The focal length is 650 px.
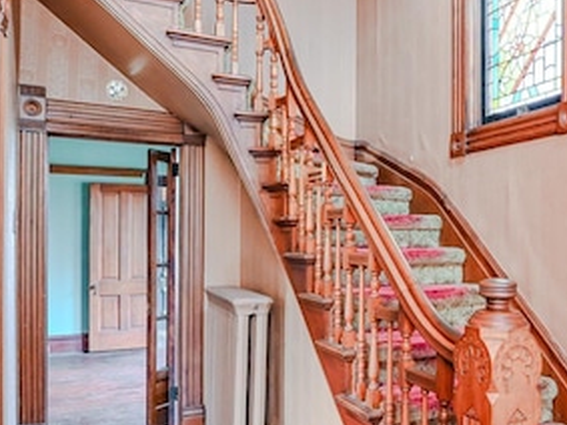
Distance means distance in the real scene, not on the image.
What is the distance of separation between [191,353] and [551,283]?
2.48 meters

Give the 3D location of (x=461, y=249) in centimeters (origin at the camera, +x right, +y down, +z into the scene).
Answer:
(90, 19, 321)

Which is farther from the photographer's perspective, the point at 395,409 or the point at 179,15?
the point at 179,15

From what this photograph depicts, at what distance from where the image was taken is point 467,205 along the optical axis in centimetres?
322

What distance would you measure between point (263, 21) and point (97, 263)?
541 cm

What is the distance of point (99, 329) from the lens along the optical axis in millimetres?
8186

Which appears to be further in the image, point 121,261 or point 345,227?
point 121,261

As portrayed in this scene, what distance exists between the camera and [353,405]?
2.43m

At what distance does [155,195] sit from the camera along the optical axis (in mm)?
4772

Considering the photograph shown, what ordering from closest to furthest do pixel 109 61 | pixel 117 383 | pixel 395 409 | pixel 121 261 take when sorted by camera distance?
pixel 395 409 → pixel 109 61 → pixel 117 383 → pixel 121 261

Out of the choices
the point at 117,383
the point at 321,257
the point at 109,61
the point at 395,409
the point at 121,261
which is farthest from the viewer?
the point at 121,261

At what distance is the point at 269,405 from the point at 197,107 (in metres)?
1.76

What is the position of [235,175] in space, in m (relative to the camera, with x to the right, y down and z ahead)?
(-0.29, -0.25, 4.41)

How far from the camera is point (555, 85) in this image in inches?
103

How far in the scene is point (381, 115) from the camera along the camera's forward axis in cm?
422

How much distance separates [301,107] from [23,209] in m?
1.88

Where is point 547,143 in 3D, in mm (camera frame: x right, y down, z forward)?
(1116, -289, 2594)

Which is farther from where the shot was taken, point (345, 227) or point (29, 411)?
point (29, 411)

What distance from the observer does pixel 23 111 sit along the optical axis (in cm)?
393

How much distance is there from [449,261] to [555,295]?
67 cm

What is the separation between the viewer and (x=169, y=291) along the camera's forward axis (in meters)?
4.55

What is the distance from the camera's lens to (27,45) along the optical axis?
396 cm

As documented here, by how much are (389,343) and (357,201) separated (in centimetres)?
52
